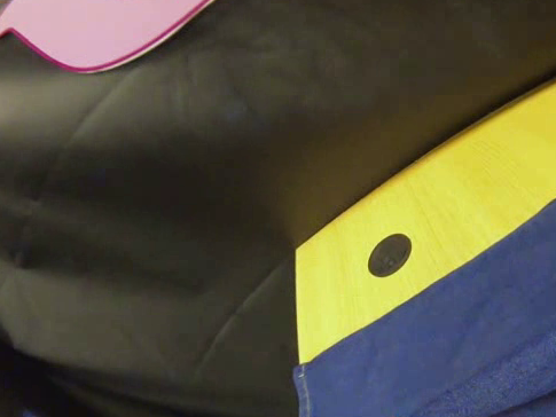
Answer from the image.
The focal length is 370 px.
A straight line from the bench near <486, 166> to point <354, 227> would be 18.2 cm long.
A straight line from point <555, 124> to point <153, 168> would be 45.5 cm long.
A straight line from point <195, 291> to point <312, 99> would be 35.2 cm long.
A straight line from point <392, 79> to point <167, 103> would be 23.6 cm long.
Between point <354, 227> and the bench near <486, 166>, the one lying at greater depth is point <354, 227>.
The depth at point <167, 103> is 36.9 cm.
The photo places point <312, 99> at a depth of 37.6 cm.
